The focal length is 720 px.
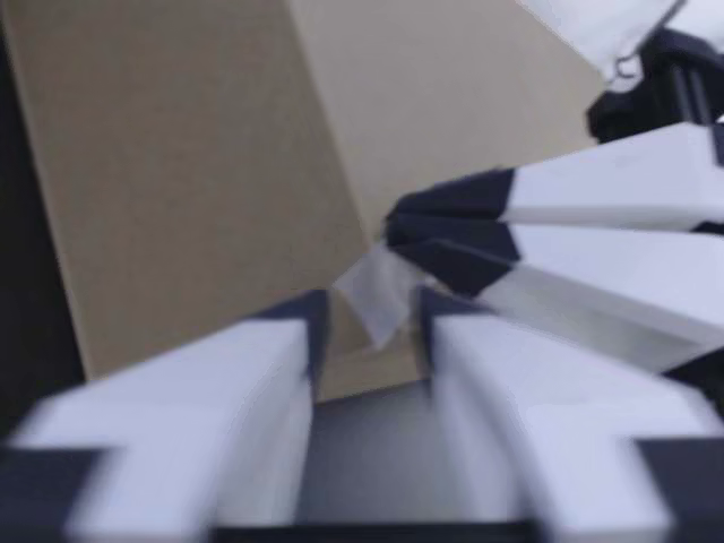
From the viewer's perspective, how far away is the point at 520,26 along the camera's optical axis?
0.387 m

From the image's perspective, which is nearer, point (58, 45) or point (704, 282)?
point (704, 282)

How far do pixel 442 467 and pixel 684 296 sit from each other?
0.954 ft

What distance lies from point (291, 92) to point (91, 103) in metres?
0.087

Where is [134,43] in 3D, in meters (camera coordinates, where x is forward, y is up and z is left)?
(0.225, 0.070, 0.078)

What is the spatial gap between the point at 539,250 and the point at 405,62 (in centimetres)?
12.6

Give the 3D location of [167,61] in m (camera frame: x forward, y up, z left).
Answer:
(0.216, 0.062, 0.065)

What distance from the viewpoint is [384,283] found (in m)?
0.171

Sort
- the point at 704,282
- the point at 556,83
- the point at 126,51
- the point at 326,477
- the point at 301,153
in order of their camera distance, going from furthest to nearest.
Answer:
the point at 556,83 > the point at 326,477 > the point at 126,51 > the point at 301,153 > the point at 704,282

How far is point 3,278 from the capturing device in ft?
0.743

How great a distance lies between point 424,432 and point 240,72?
247 mm

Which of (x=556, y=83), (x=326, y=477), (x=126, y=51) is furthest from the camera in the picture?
(x=556, y=83)

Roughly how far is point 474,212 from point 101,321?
140 mm

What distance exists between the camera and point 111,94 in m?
0.231

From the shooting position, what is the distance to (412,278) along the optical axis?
0.568 ft

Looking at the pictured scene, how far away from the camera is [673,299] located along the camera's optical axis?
0.398 feet

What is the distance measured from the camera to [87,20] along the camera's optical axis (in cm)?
23.9

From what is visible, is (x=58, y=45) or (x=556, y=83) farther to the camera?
(x=556, y=83)

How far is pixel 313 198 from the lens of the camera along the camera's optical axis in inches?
7.19

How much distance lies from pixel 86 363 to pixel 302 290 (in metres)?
0.093

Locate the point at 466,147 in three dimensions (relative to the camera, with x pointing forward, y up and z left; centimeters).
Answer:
(25.1, 4.2, -2.9)

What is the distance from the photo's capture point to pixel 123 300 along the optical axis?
223 millimetres

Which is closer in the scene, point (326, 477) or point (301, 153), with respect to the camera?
point (301, 153)
